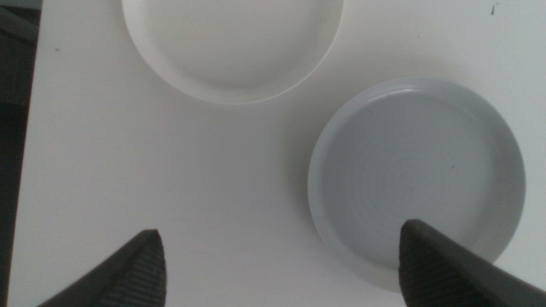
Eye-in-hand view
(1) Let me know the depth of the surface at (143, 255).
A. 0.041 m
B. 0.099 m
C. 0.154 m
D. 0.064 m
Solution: B. 0.099 m
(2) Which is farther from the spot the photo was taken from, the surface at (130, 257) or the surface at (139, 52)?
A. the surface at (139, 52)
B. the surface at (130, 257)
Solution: A. the surface at (139, 52)
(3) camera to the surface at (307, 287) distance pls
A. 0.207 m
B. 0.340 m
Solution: B. 0.340 m
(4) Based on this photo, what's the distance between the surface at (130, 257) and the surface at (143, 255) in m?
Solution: 0.005 m.
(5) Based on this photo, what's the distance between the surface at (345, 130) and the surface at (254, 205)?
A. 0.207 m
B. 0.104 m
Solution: B. 0.104 m
